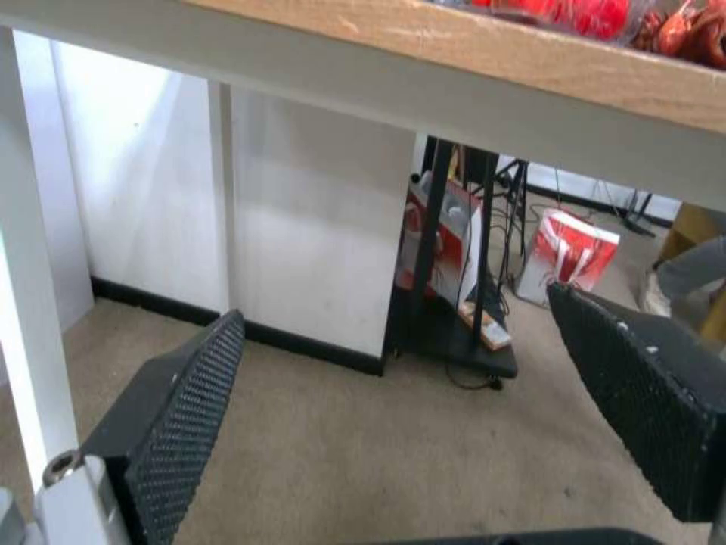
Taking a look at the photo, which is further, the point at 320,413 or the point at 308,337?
the point at 308,337

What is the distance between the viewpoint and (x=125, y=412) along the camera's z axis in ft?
0.26

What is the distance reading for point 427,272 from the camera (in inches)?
43.51

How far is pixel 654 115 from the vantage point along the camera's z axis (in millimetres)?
191

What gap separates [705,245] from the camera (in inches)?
63.38

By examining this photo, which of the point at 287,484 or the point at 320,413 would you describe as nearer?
the point at 287,484

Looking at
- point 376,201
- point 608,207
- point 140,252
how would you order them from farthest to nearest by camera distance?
1. point 608,207
2. point 140,252
3. point 376,201

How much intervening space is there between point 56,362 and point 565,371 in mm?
1399

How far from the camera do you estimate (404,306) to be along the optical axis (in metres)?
1.25

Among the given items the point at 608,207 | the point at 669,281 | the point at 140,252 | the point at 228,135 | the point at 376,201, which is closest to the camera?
the point at 228,135

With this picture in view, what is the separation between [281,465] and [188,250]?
0.53 metres

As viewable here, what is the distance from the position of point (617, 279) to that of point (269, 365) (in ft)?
6.23

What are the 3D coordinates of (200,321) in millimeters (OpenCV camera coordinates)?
(-500, 91, 1100)

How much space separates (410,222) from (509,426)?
544 millimetres

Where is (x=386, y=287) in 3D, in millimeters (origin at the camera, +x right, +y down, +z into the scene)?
(54, 14, 1003)

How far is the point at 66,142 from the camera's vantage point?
3.049ft

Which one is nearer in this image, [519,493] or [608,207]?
[519,493]

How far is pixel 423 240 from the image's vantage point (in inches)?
42.29

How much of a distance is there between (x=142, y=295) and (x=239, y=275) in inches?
12.94

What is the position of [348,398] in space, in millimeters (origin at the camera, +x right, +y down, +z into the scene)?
(-52, 244, 1020)

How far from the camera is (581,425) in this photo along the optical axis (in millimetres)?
1125

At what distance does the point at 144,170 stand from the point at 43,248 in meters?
0.60

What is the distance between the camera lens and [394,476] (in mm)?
874
